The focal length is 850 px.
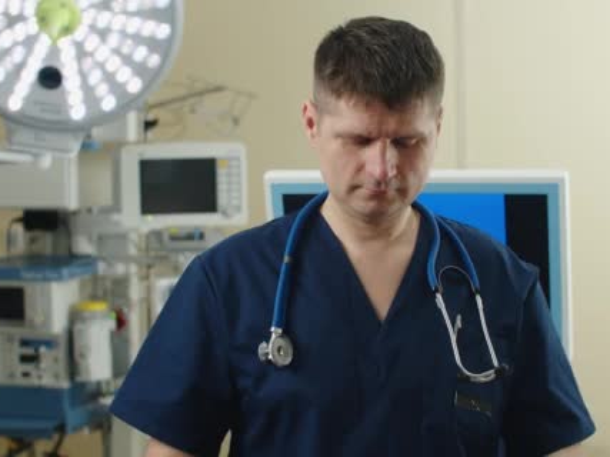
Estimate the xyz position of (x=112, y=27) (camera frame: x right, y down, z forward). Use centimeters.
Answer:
(-25, -26, 111)

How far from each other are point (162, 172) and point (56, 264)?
15.8 inches

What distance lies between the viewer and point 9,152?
111cm

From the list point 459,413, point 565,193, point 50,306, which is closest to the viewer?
point 459,413

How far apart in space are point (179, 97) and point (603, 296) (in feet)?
5.41

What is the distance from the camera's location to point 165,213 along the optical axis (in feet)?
8.33

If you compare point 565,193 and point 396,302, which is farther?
point 565,193

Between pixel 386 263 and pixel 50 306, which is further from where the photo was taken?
pixel 50 306

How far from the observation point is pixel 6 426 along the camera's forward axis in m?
2.37

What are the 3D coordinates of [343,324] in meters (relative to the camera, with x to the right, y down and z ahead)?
(0.05, 0.13, 1.11)

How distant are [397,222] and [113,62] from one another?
1.38 ft

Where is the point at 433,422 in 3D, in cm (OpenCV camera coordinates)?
(16, 24, 105)

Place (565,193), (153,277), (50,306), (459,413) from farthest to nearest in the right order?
(153,277) → (50,306) → (565,193) → (459,413)

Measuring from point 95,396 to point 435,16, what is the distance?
1.72m

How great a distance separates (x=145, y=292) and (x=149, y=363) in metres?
1.73

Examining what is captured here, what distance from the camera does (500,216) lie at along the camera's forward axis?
4.95ft

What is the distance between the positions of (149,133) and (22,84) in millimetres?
2169

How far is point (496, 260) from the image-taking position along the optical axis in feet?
3.87

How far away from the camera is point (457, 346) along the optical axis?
3.64 feet

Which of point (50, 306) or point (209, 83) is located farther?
point (209, 83)

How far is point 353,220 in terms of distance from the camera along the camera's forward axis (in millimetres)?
1120

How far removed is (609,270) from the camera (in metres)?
2.92

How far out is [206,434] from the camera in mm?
1096
